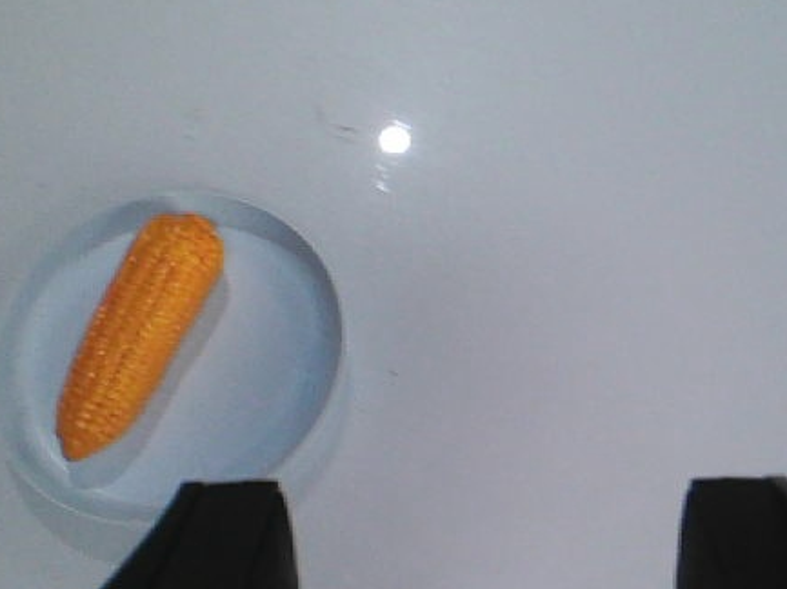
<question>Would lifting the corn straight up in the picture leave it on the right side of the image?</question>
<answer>No.</answer>
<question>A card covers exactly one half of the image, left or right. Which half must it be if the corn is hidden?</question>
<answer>Left.</answer>
